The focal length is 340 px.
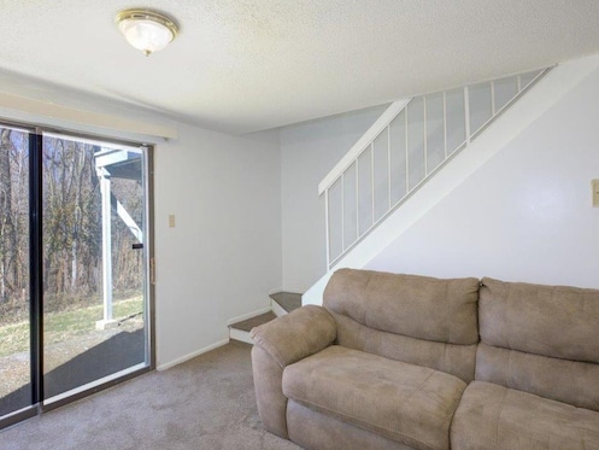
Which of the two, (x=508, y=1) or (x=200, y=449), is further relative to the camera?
(x=200, y=449)

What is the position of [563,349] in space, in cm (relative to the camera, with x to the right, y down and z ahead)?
(131, 62, 185)

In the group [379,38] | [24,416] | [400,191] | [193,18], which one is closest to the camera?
[193,18]

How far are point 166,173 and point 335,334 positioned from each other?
80.3 inches

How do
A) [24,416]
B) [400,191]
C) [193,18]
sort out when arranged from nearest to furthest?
[193,18] < [24,416] < [400,191]

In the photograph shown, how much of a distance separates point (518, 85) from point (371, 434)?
231 cm

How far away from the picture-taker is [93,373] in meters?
2.64

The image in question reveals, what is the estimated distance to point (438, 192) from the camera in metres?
2.55

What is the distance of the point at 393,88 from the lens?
8.27 ft

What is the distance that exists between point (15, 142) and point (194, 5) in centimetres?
172

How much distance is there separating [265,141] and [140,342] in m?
2.68

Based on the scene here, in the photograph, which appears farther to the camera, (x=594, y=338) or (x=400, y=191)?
(x=400, y=191)

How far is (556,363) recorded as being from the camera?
6.17 ft

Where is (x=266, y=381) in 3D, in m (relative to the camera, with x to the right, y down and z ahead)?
(-0.21, 0.97, 2.13)

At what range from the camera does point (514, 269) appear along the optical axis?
7.66ft

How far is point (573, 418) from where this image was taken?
160cm

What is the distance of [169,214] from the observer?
121 inches

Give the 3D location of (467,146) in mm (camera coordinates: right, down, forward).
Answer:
(1152, -551, 2464)

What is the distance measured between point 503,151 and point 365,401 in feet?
5.83

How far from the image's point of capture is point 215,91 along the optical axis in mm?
2374

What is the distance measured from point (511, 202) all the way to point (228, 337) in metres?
2.94

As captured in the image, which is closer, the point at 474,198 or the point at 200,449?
the point at 200,449

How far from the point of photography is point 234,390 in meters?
2.69
